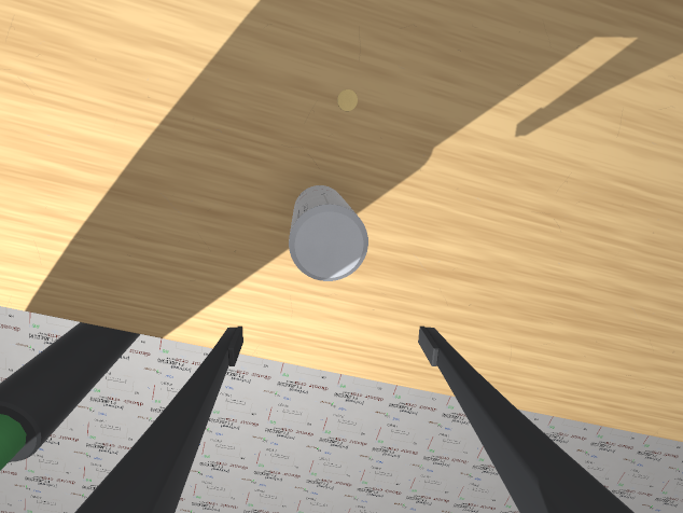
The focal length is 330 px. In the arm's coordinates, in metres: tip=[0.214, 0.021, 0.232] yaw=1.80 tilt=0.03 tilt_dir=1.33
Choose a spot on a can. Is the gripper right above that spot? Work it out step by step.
Can: pixel (326, 235)
Going straight down, the gripper lands at: (316, 235)
Gap right in the picture ~ 0.002 m
Gap up in the picture ~ 0.034 m
Picture right, in the arm's axes = (cos(yaw), sin(yaw)) = (cos(1.80), sin(1.80)) = (-0.227, 0.974)
Picture up, in the arm's axes = (-sin(yaw), cos(yaw)) = (-0.974, -0.227)
Move = gap right * picture right + gap up * picture up = 0.002 * (-0.227, 0.974) + 0.034 * (-0.974, -0.227) = (-0.034, -0.006) m
Target = tip + move = (0.214, 0.021) + (-0.034, -0.006) = (0.180, 0.015) m
Distance to move = sqrt((-0.034)**2 + (-0.006)**2) = 0.035 m
Lined up (within 0.02 m)? 0.035 >= 0.02, so no
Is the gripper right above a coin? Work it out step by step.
Coin: pixel (347, 100)
Going straight down, the gripper lands at: (316, 235)
Gap right in the picture ~ 0.029 m
Gap up in the picture ~ 0.133 m
Picture right, in the arm's axes = (cos(yaw), sin(yaw)) = (cos(1.80), sin(1.80)) = (-0.227, 0.974)
Picture up, in the arm's axes = (-sin(yaw), cos(yaw)) = (-0.974, -0.227)
Move = gap right * picture right + gap up * picture up = 0.029 * (-0.227, 0.974) + 0.133 * (-0.974, -0.227) = (-0.136, -0.002) m
Target = tip + move = (0.214, 0.021) + (-0.136, -0.002) = (0.078, 0.019) m
Distance to move = sqrt((-0.136)**2 + (-0.002)**2) = 0.136 m
Lined up (within 0.02 m)? 0.136 >= 0.02, so no
